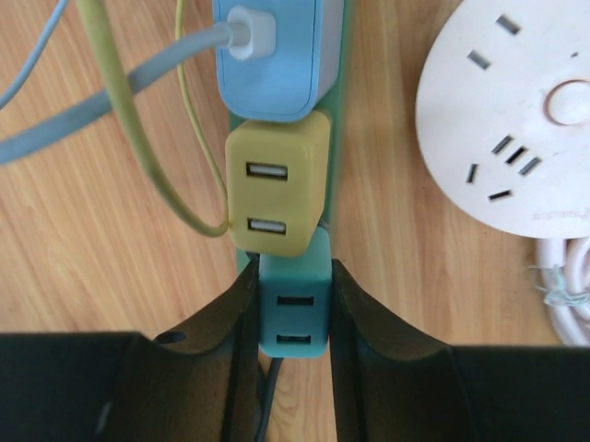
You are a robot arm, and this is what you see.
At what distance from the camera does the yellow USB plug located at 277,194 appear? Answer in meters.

0.105 m

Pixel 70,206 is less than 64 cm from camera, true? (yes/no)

Yes

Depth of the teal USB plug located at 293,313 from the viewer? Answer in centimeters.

11.9 cm

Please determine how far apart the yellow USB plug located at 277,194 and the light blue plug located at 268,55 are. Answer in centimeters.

3.7 cm

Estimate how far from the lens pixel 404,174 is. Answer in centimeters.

17.3 cm

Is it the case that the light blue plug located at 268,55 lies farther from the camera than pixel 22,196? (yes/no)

No

